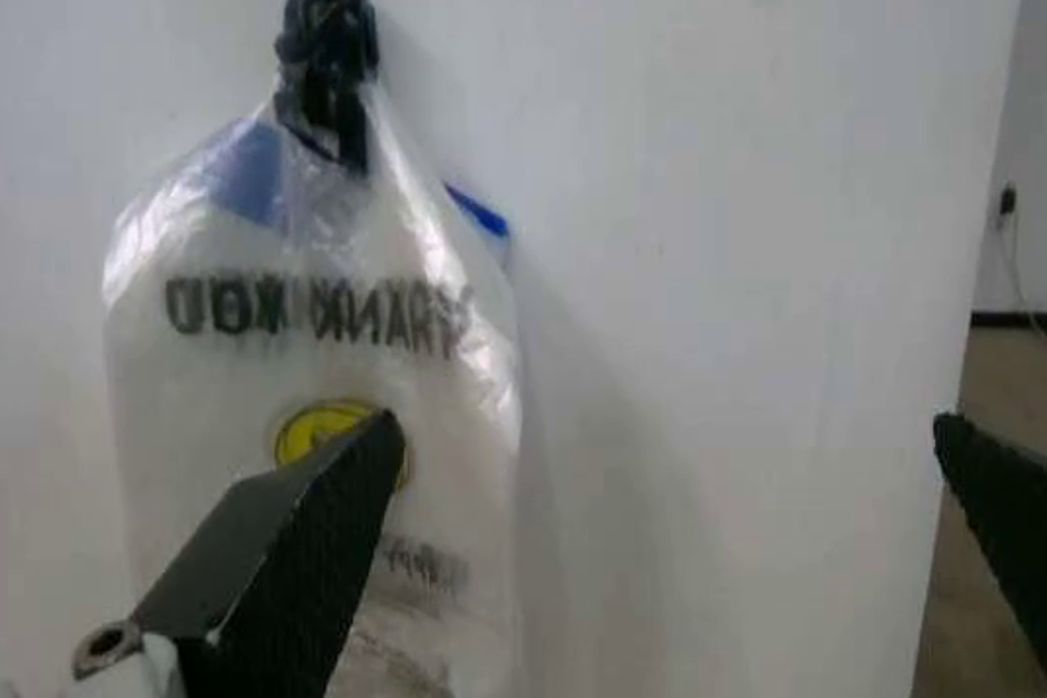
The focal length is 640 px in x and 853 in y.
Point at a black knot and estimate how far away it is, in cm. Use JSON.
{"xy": [328, 46], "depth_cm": 42.2}
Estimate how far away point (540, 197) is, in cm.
49.2
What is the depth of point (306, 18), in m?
0.425
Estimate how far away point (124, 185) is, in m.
0.475
